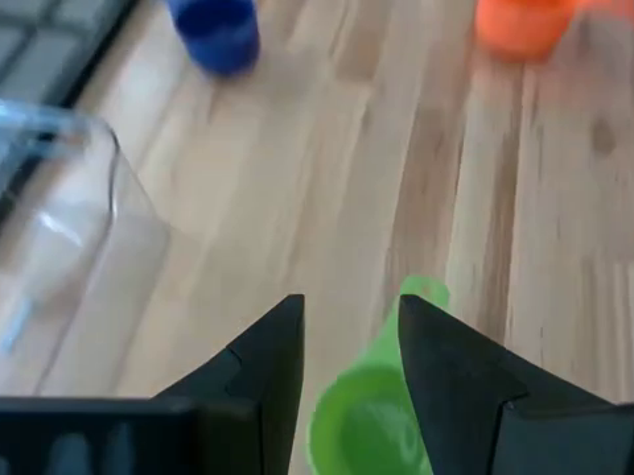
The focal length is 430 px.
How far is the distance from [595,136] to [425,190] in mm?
149

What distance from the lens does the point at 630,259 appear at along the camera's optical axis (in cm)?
30.1

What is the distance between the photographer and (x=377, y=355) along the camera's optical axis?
0.287 metres

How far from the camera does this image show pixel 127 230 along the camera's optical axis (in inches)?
13.74

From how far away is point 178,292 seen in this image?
321 mm

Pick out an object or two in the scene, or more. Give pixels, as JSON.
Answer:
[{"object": "green cup", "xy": [370, 416]}]

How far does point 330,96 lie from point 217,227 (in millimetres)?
160

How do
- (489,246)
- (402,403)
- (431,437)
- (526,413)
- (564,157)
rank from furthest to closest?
(564,157) → (489,246) → (402,403) → (431,437) → (526,413)

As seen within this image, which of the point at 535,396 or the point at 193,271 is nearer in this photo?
the point at 535,396

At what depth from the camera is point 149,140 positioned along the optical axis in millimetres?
388

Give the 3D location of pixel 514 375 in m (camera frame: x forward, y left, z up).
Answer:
(0.066, -0.031, -0.021)

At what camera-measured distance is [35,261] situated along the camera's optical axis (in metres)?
0.343

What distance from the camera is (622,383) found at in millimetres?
267

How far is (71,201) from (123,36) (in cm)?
20.2

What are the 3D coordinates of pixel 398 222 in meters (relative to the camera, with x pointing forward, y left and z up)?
(0.331, -0.063, 0.012)

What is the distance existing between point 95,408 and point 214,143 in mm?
366

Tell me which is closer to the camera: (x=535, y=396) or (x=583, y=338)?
(x=535, y=396)

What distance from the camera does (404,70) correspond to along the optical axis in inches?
15.67
